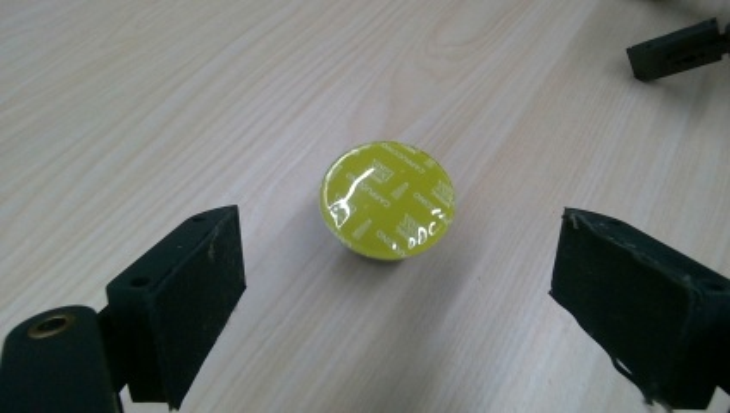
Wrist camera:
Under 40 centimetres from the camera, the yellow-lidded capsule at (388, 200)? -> Yes
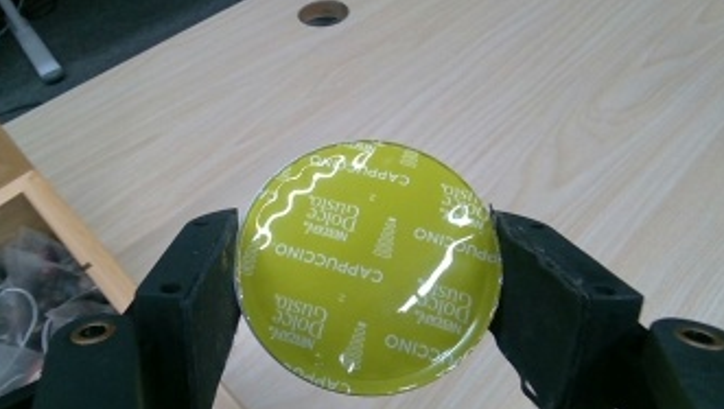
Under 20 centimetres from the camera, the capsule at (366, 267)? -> Yes
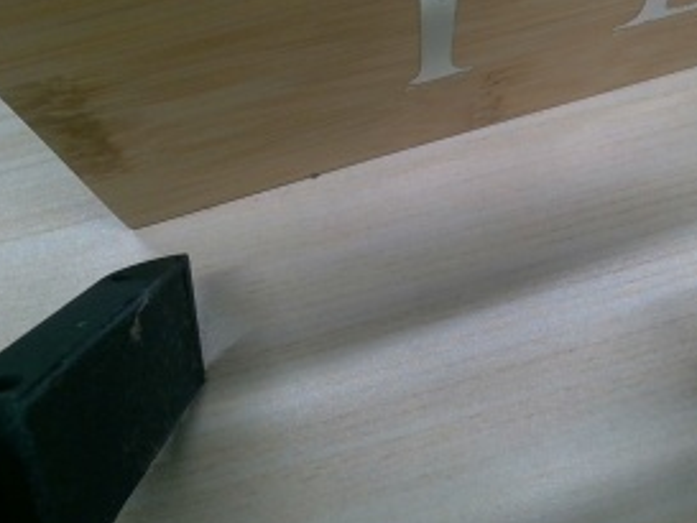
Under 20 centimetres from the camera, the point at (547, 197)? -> Yes
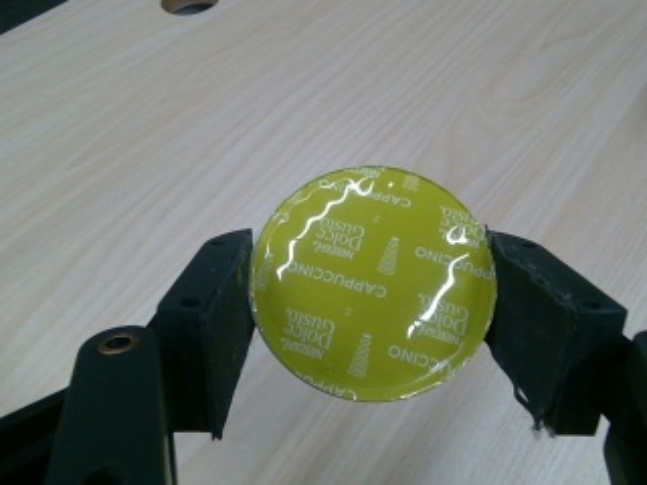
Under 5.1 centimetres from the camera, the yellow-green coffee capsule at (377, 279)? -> No
